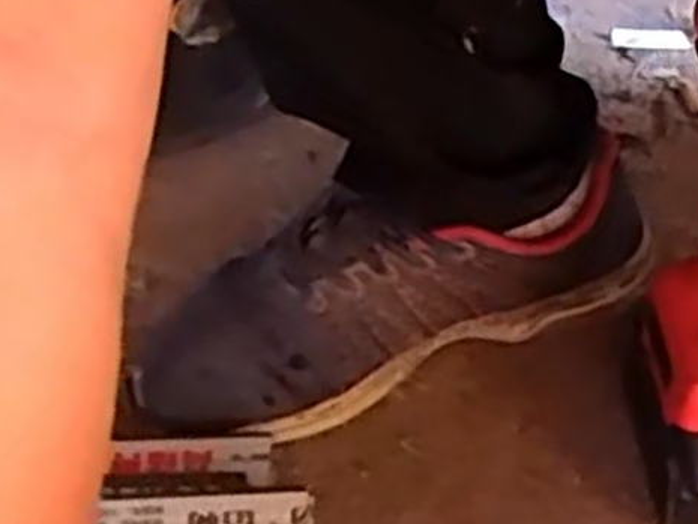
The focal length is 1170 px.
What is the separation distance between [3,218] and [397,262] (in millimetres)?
323

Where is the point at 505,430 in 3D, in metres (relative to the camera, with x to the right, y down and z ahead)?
(0.078, 0.083, 0.576)

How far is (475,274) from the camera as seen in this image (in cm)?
56.4

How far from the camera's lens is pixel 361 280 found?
563 mm

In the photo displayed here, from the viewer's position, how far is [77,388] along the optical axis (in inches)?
10.78

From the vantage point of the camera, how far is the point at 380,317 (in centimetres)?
56.6

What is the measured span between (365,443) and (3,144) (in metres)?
0.360

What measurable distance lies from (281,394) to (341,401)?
0.112 feet

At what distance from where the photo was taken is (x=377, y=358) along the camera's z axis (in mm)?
577

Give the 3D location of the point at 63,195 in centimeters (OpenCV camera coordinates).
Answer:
(-6.1, -1.4, 25.7)

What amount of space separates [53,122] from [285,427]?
0.338 meters

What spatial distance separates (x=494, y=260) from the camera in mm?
560

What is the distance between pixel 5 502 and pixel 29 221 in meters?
0.062

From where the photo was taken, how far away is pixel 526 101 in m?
0.513

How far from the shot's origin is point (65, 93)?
0.819 ft

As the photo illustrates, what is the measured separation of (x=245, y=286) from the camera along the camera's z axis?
599 millimetres

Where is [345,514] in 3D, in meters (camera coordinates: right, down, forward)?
(-0.001, 0.116, 0.542)

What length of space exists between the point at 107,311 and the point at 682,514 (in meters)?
0.315
